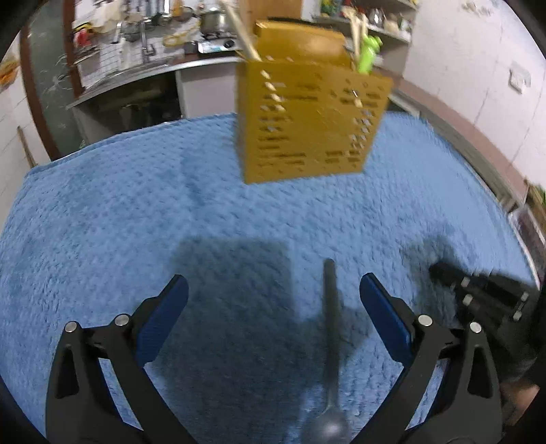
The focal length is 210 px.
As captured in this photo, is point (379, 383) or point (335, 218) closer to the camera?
point (379, 383)

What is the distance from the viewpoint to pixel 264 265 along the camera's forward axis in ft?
0.545

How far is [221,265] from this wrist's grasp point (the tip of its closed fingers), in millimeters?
52

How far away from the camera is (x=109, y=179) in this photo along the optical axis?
0.213m

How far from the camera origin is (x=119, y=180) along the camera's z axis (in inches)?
8.40

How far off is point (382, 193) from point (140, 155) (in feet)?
1.064

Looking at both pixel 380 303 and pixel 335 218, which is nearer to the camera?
pixel 380 303

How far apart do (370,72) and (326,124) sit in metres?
0.104

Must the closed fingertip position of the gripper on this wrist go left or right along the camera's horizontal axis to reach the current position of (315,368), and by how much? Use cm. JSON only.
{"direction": "right", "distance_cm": 3.0}

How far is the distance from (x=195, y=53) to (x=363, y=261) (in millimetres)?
1384

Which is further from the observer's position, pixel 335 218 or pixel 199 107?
pixel 199 107

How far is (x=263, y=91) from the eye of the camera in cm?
14.7

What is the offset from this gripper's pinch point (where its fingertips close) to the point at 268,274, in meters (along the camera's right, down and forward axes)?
(-0.003, 0.010, 0.031)

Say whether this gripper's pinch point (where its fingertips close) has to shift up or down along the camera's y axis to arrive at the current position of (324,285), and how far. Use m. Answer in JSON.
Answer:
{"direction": "down", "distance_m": 0.020}

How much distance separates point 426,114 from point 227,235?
882 mm

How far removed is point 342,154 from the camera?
22.3 cm

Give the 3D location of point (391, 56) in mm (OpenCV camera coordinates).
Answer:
(907, -1223, 1051)

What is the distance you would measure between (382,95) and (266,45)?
13.1 centimetres

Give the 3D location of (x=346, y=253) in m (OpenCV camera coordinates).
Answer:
(0.067, 0.032, 0.179)

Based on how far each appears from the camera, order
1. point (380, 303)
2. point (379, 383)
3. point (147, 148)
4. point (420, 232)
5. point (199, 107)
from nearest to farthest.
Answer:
1. point (380, 303)
2. point (379, 383)
3. point (420, 232)
4. point (147, 148)
5. point (199, 107)

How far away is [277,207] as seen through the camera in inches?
8.09

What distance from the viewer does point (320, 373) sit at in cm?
11.6

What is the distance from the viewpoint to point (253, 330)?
13.4 centimetres

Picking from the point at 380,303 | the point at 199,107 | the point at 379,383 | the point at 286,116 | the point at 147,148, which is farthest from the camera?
the point at 199,107

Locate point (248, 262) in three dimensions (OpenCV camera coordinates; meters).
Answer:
(-0.019, 0.036, 0.166)

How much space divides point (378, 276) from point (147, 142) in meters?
0.345

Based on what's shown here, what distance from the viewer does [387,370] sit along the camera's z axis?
114 mm
